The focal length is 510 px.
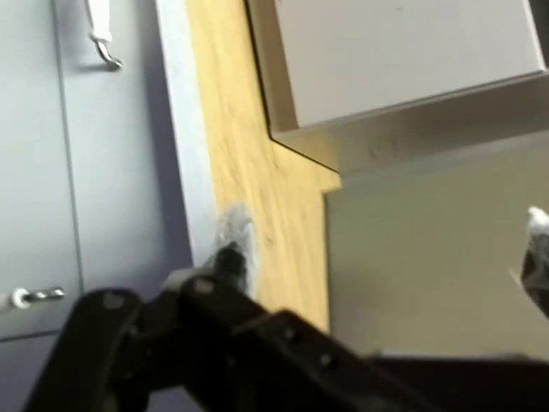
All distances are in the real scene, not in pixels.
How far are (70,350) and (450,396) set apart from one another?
0.067 metres

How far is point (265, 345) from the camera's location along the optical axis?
9.0cm

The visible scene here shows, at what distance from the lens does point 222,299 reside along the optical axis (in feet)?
0.365

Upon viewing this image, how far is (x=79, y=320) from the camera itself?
10.2cm

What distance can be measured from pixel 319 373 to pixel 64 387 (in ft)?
0.136

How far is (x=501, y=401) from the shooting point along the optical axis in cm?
8.6

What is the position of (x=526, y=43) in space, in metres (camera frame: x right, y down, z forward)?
(0.266, -0.172, 0.534)

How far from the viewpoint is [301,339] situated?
9.1 cm

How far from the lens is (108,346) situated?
0.094m

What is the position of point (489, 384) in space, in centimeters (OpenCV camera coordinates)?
(3.8, 3.1, 9.0)

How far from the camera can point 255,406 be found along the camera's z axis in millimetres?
101

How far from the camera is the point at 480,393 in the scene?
0.287 ft

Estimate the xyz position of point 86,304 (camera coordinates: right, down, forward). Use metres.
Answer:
(-0.039, 0.020, 0.108)

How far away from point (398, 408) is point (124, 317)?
0.185ft

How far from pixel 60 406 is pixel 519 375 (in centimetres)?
7.8

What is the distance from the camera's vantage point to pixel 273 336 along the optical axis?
0.092 meters
